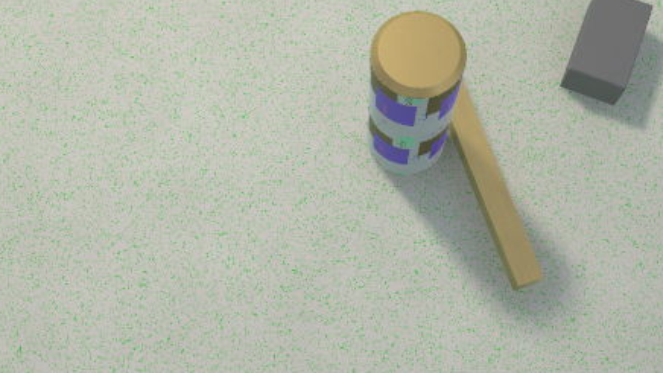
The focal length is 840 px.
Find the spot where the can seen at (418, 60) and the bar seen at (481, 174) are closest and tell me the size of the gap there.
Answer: 0.5 centimeters.
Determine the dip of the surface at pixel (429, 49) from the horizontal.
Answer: 0 deg.
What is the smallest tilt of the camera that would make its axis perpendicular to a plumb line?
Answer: 71 deg.
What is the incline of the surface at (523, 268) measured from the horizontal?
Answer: 0 deg.
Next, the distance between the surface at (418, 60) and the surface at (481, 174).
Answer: 13.0 centimeters.
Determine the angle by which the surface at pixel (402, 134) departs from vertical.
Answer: 0 deg.
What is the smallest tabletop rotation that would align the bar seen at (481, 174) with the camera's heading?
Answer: 14 deg.
